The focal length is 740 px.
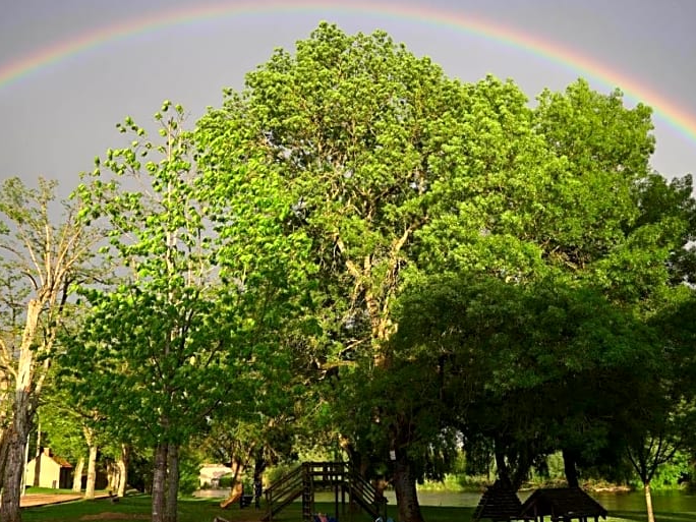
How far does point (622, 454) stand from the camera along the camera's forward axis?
37.7 m

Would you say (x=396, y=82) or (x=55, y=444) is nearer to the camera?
(x=396, y=82)

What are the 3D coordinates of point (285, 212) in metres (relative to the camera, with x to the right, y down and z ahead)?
(-2.15, -1.67, 25.29)

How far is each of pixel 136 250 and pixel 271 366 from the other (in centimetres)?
582

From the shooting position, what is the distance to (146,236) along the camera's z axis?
23.8 metres

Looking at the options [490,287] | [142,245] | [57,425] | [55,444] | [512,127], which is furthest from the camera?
[55,444]

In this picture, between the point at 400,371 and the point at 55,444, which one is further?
the point at 55,444

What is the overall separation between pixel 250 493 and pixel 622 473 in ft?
101

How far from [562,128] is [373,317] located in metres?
13.7

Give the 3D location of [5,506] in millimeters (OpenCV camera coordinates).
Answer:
(-14115, 10104, 29901)

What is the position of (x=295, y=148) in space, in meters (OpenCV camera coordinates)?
(-2.64, -5.68, 37.27)

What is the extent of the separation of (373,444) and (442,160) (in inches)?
523

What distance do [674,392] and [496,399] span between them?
30.5 ft

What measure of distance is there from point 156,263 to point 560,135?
23.0 m

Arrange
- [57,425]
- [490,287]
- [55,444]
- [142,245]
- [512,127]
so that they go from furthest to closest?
[55,444]
[57,425]
[512,127]
[490,287]
[142,245]

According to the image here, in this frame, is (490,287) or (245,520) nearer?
(490,287)

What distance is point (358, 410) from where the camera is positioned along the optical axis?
98.9ft

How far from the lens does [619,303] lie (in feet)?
108

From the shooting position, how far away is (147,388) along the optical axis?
2345 cm

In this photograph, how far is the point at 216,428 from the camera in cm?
5006

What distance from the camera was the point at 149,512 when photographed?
41.7m

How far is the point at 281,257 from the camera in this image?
24802 mm

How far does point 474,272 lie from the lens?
29986 millimetres
